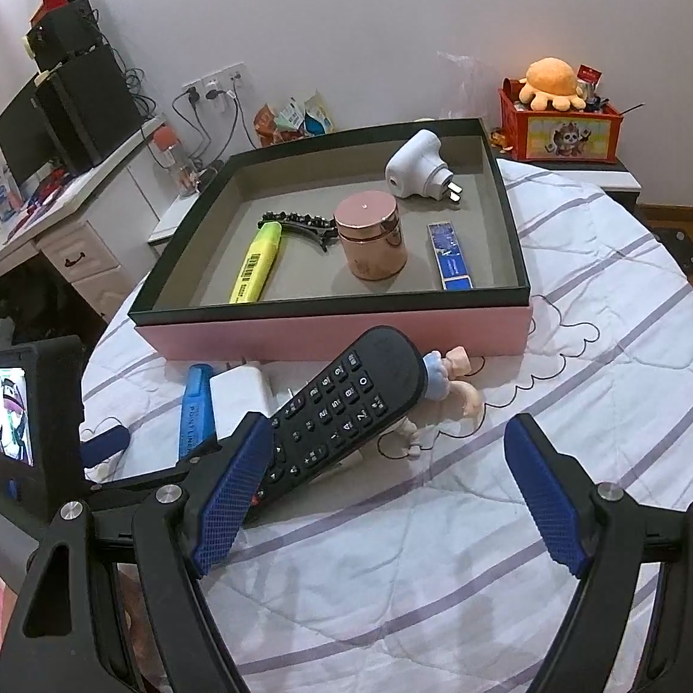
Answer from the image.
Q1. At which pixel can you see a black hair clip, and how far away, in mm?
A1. column 303, row 224, 326 millimetres

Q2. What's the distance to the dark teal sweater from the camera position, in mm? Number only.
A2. Not visible

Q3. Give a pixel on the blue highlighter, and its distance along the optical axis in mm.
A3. column 195, row 410, 225 millimetres

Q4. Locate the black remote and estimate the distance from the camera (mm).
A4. column 345, row 398, 170 millimetres

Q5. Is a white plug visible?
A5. Yes

